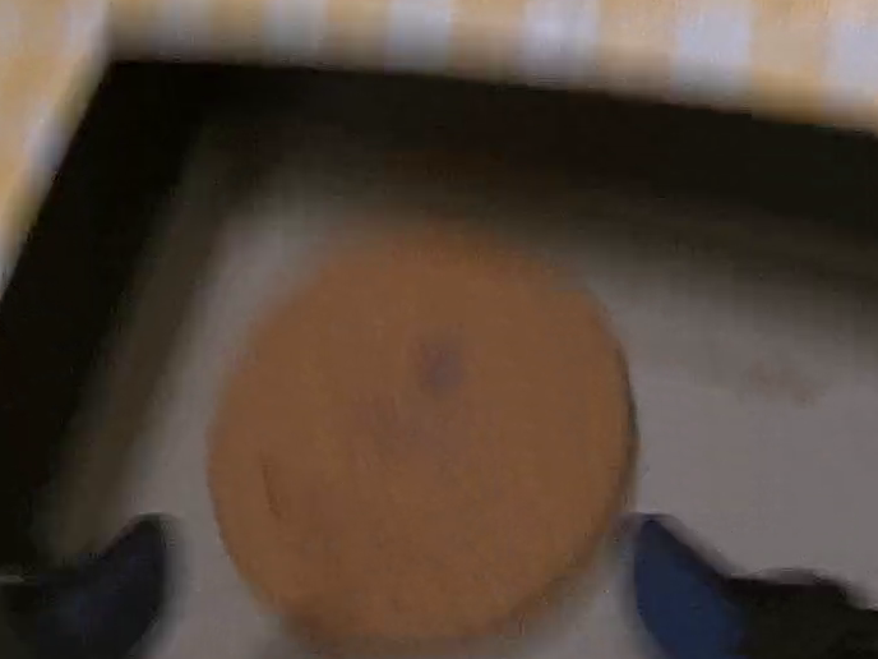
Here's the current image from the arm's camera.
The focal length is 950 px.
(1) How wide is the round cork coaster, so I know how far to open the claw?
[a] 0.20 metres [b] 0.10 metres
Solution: [b] 0.10 metres
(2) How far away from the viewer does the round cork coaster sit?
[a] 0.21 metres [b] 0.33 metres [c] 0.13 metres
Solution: [a] 0.21 metres
